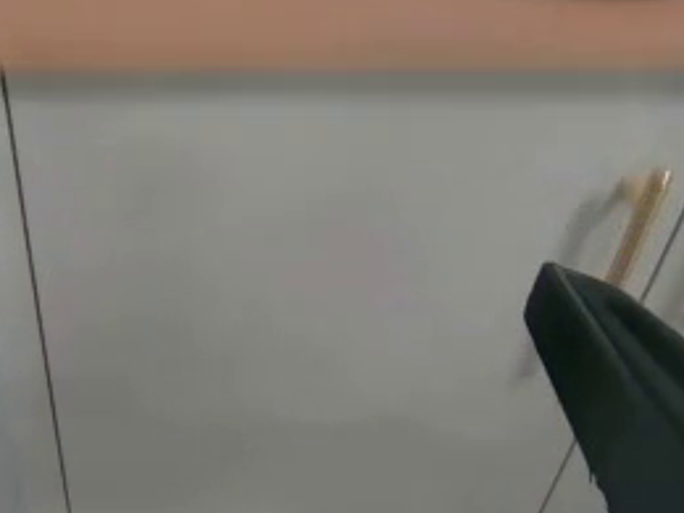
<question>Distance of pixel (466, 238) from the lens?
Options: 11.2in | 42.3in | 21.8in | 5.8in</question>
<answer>21.8in</answer>
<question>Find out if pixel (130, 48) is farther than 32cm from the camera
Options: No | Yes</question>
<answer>Yes</answer>
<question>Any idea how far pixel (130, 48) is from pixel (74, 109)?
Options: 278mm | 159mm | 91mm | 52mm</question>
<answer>52mm</answer>
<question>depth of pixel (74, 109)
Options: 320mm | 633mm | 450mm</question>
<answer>450mm</answer>
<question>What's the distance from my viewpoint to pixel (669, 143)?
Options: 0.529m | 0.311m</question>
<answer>0.529m</answer>
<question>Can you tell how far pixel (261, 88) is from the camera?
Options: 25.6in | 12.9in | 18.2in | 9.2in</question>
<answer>18.2in</answer>
